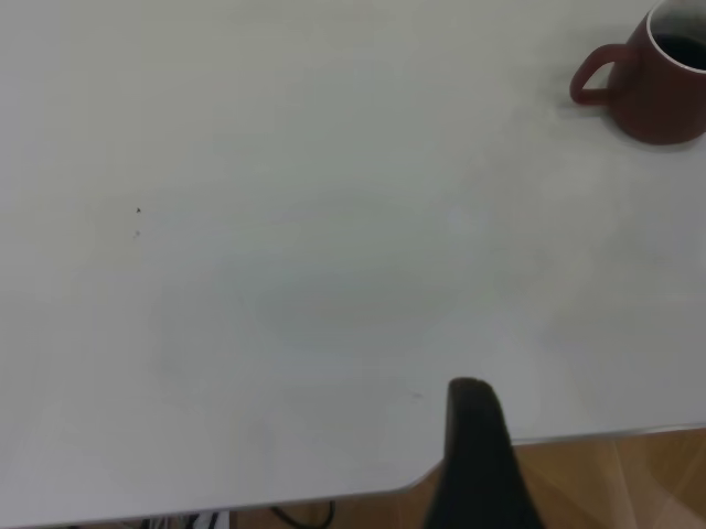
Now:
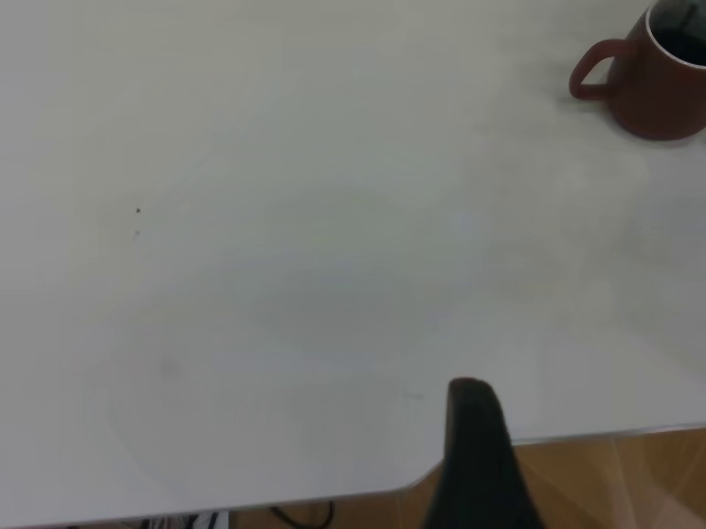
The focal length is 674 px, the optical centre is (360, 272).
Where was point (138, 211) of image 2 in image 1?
[137, 211]
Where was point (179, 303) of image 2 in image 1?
[183, 304]
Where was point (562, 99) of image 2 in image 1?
[563, 104]
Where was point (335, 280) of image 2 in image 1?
[338, 282]
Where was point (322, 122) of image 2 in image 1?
[325, 125]
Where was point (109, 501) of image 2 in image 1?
[114, 500]
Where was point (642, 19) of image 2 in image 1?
[643, 24]
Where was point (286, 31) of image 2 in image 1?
[290, 34]
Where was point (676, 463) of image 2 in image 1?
[677, 464]
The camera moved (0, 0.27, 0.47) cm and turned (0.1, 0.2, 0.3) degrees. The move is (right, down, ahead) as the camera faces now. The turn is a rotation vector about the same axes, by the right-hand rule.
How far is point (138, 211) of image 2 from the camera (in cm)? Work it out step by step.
In image 1: (137, 211)
Lens distortion: small
Corrected for the turn = (137, 211) rotated by (-0.1, -0.2, -0.3) degrees = (134, 213)
Disparity in x = 134 - 138 = -4 px, too small to triangulate
Depth ≈ 52.6 cm
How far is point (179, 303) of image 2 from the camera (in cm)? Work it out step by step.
In image 1: (183, 304)
Lens distortion: small
Corrected for the turn = (183, 304) rotated by (-0.1, -0.2, -0.3) degrees = (181, 306)
Disparity in y = 306 - 303 = 3 px, too small to triangulate
Depth ≈ 49.2 cm
